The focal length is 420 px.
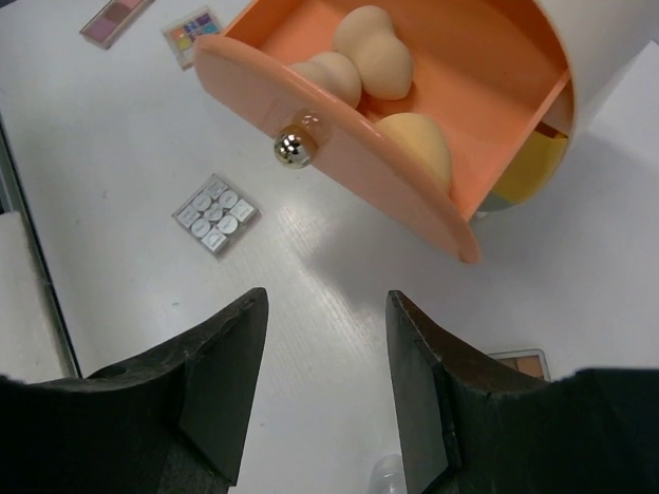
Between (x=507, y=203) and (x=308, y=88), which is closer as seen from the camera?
(x=308, y=88)

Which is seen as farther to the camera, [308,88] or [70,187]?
[70,187]

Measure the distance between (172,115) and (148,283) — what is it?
207 millimetres

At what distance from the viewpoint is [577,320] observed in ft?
1.17

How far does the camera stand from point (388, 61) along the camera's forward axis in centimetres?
22.8

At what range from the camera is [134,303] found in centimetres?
42.1

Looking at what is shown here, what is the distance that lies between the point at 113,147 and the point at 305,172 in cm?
23.8

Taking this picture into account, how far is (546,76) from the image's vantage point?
0.767 ft

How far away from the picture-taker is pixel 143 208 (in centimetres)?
45.9

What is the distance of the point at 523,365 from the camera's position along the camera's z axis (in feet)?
1.12

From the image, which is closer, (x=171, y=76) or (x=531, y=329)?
(x=531, y=329)

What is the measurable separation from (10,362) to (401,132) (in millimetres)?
442

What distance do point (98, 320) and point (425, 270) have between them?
328mm

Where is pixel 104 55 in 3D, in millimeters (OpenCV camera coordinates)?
(-297, -253, 548)

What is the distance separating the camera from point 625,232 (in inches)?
14.80

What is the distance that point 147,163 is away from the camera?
1.571 feet

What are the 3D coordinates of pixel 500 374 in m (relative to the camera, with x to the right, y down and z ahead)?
(0.031, 0.023, 0.075)

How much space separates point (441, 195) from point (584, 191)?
0.29 metres

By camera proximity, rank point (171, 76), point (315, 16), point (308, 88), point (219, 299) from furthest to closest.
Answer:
point (171, 76), point (219, 299), point (315, 16), point (308, 88)

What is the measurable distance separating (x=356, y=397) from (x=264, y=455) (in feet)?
0.30

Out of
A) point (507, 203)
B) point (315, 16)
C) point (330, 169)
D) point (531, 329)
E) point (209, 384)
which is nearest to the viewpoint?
point (209, 384)

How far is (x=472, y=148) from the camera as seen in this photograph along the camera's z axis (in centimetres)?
23.3

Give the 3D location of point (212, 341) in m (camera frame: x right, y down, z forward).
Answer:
(-0.027, 0.022, 0.095)
